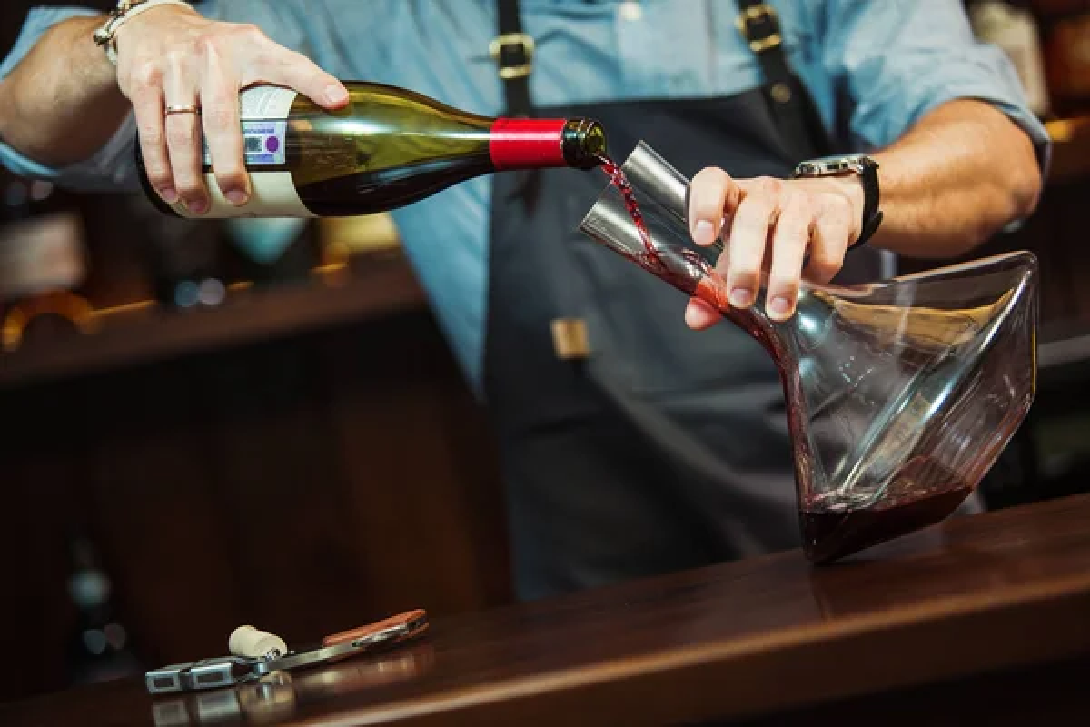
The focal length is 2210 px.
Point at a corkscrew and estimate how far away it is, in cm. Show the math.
Pixel: (278, 657)
Endpoints: (144, 682), (427, 624)
Size in pixels = sqrt((427 - 144)**2 + (682 - 624)**2) = 289 px
Actual size ~ 17.1 cm
Depth = focal length * actual size / size in pixels = 2210 * 17.1 / 289 = 130.8 cm
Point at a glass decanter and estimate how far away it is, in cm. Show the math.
Pixel: (863, 369)
Endpoints: (602, 195), (994, 457)
Size in pixels = sqrt((994 - 602)**2 + (457 - 195)**2) = 471 px
Actual size ~ 27.3 cm
Depth = focal length * actual size / size in pixels = 2210 * 27.3 / 471 = 128.1 cm
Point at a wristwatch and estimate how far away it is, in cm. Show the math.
Pixel: (863, 173)
Endpoints: (825, 157), (880, 224)
Size in pixels = sqrt((880 - 825)**2 + (224 - 157)**2) = 87 px
Actual size ~ 5.5 cm
Depth = focal length * actual size / size in pixels = 2210 * 5.5 / 87 = 139.7 cm
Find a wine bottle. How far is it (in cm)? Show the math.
Pixel: (380, 151)
Endpoints: (140, 169), (602, 133)
Size in pixels = sqrt((602 - 140)**2 + (169 - 133)**2) = 463 px
Actual size ~ 29.5 cm
Depth = focal length * actual size / size in pixels = 2210 * 29.5 / 463 = 140.8 cm
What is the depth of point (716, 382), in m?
1.749
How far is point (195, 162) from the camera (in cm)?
135.9
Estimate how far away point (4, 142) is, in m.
1.699
